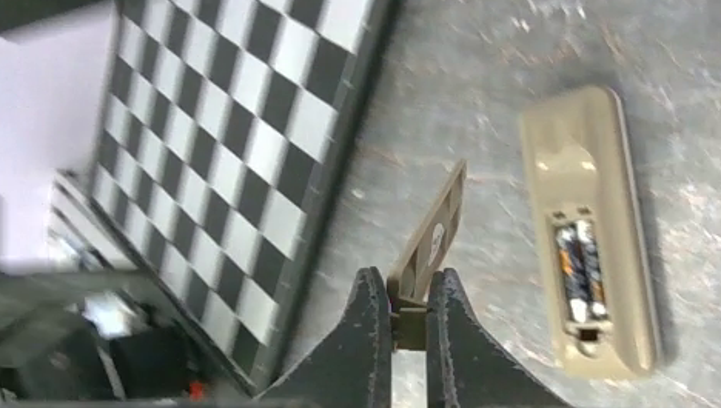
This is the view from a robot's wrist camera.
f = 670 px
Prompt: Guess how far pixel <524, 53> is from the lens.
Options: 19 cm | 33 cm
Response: 33 cm

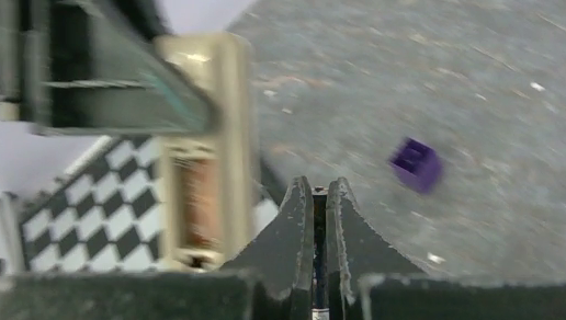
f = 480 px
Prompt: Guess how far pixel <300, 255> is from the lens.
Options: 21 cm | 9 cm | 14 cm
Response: 9 cm

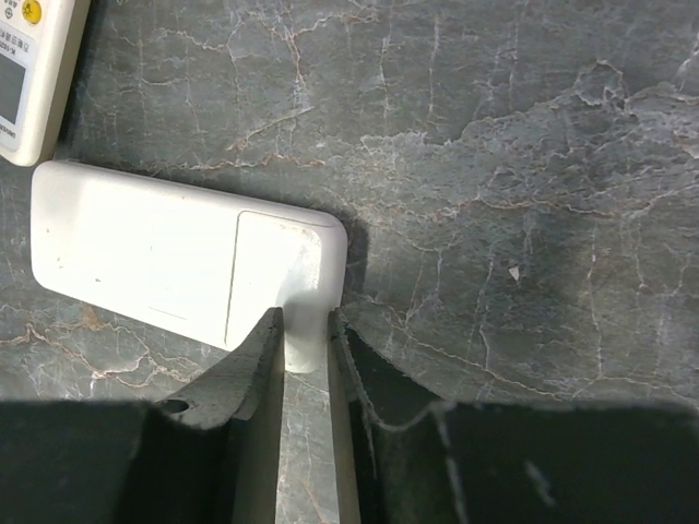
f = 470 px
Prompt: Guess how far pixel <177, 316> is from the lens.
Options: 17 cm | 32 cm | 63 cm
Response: 17 cm

